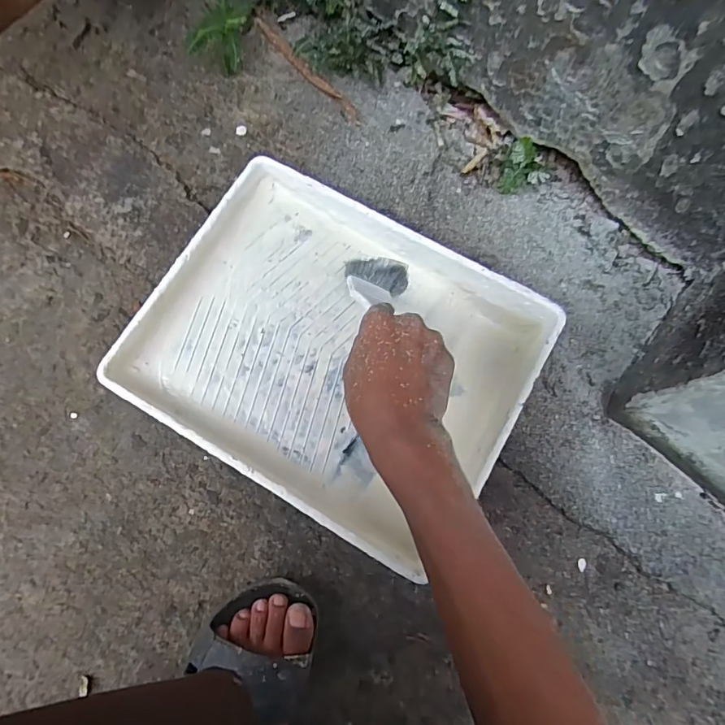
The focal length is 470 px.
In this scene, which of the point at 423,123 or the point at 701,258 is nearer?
the point at 701,258

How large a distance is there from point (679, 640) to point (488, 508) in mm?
240

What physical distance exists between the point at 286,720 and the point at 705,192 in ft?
1.955

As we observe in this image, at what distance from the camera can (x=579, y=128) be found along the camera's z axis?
46.6 centimetres

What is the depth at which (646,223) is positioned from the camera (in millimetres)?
491

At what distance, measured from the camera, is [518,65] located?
459 mm

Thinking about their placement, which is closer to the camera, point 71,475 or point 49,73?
point 71,475

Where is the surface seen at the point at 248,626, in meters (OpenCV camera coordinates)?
(-0.105, 0.242, 0.430)

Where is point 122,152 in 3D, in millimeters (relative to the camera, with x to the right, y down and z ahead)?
(-262, -229, 511)

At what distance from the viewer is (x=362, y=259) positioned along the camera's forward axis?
1.597ft

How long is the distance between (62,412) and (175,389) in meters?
0.119

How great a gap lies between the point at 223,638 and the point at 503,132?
59.3 centimetres

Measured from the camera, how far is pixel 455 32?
0.475 meters

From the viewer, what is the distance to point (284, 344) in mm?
473

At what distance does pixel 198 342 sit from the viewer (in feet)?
1.534

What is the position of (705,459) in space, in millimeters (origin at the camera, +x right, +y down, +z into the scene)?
(329, 93, 450)

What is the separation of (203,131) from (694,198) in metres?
0.508

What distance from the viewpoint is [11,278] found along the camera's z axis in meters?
0.483

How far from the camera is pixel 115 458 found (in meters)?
0.463

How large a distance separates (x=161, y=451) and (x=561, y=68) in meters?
0.528
